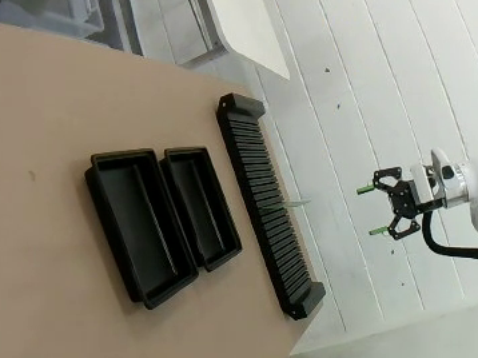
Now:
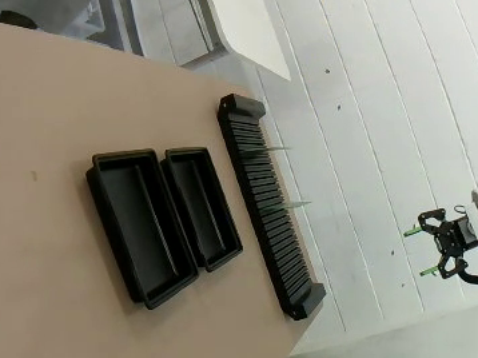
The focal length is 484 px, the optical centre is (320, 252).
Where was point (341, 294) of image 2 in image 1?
[340, 293]
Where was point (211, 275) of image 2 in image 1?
[211, 275]
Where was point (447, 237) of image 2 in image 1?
moved
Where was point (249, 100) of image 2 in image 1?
[248, 100]
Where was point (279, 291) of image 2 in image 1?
[279, 291]
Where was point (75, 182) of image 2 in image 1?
[74, 182]
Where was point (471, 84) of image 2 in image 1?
[471, 83]
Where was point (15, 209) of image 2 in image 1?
[14, 209]
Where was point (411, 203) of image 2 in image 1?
hidden
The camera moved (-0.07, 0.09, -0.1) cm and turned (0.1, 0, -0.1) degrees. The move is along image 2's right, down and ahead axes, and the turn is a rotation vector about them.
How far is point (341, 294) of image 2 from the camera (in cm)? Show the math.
In image 1: (340, 293)
Lens distortion: small
Without the rotation = (340, 293) rotated by (-0.1, 0, 0.1) degrees = (340, 294)
Disparity in x = 340 - 341 = -1 px, too small to triangulate
Depth by eye: about 222.1 cm
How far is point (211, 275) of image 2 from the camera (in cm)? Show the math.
In image 1: (211, 275)
Lens distortion: small
Without the rotation = (211, 275) rotated by (-0.1, 0, 0.1) degrees = (211, 276)
Disparity in y = 276 - 275 = 1 px, too small to triangulate
Depth by eye: about 75.2 cm
